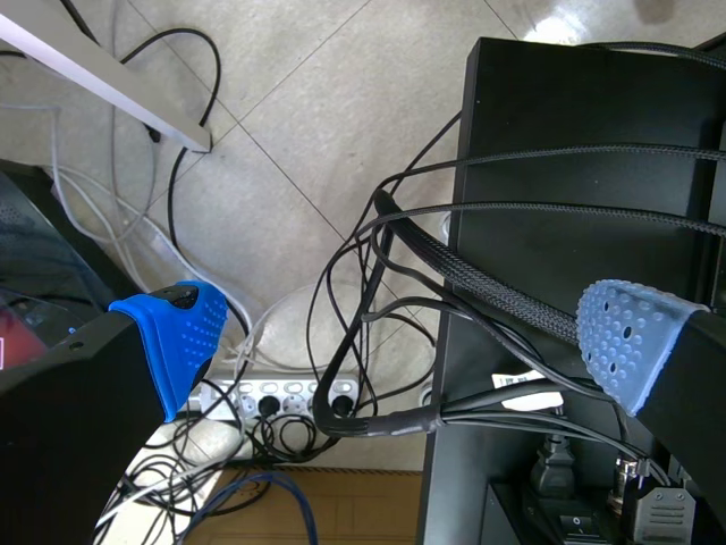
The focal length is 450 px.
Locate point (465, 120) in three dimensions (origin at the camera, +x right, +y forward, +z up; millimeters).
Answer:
(66, 294, 107)

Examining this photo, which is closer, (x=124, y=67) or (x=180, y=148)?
(x=124, y=67)

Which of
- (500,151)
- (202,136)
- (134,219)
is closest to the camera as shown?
(500,151)

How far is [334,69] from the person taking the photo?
75.9cm

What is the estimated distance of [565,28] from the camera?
755mm

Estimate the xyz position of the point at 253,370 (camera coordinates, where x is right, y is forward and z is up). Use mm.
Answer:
(-204, 807, -161)

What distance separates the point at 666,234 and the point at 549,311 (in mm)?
103

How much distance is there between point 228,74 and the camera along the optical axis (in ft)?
2.490

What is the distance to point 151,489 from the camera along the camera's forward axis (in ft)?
2.526

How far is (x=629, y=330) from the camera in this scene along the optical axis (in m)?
0.089

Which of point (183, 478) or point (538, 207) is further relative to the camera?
point (183, 478)

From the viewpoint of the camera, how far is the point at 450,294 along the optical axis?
289mm

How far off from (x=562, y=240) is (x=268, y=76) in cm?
64.0

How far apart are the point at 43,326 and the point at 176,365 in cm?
71.5

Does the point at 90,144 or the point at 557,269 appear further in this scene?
the point at 90,144

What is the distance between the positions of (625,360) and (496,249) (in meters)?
0.212

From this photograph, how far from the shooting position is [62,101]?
0.762 m

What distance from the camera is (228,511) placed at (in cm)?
67.3

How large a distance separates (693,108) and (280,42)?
659 millimetres

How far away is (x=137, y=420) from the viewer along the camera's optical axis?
85 mm

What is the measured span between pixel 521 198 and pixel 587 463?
0.188 metres

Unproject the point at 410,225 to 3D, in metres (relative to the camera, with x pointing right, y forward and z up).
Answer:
(0.030, 0.312, 0.039)

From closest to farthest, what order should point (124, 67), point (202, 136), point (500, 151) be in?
point (500, 151), point (124, 67), point (202, 136)
